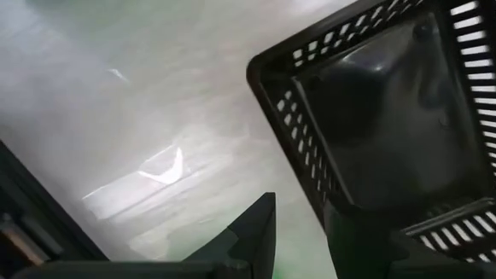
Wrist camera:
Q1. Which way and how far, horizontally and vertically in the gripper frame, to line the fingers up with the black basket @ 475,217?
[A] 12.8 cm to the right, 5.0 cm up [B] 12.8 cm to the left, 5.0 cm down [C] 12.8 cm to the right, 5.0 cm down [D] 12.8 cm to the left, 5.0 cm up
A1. C

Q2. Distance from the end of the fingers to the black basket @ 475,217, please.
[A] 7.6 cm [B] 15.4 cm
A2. B

